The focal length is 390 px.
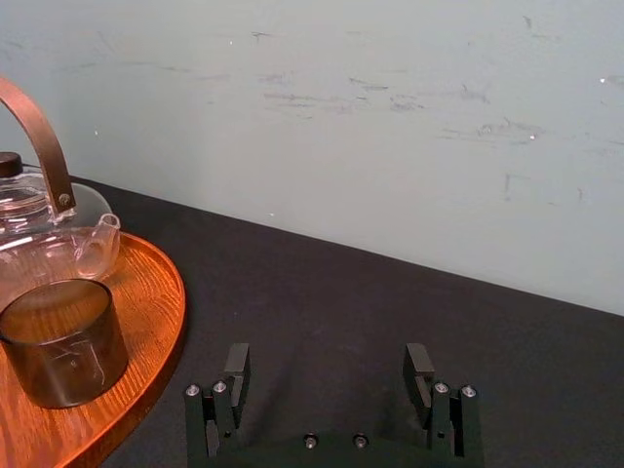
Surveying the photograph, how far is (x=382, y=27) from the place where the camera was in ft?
1.132

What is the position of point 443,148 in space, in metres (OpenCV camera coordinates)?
(0.125, -0.089, 0.372)

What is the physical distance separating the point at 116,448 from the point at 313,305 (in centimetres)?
18.9

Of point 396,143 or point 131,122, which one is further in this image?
point 131,122

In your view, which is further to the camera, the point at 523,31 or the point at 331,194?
the point at 331,194

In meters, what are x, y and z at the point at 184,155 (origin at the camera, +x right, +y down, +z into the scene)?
(-0.168, -0.110, 0.498)

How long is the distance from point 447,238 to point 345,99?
18.0cm

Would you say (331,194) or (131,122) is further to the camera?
(131,122)

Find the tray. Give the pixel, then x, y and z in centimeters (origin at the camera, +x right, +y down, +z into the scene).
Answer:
(154, 331), at (-13.2, 7.6, 31.6)

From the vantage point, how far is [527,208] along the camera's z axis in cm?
36.6

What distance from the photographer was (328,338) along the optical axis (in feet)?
1.066

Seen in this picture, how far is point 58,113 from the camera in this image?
1.819ft

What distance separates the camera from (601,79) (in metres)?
0.303

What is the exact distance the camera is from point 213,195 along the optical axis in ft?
1.670

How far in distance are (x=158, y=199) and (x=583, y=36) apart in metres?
0.509

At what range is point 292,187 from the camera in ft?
1.501

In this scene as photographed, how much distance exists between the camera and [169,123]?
19.10 inches

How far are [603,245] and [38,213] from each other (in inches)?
19.54
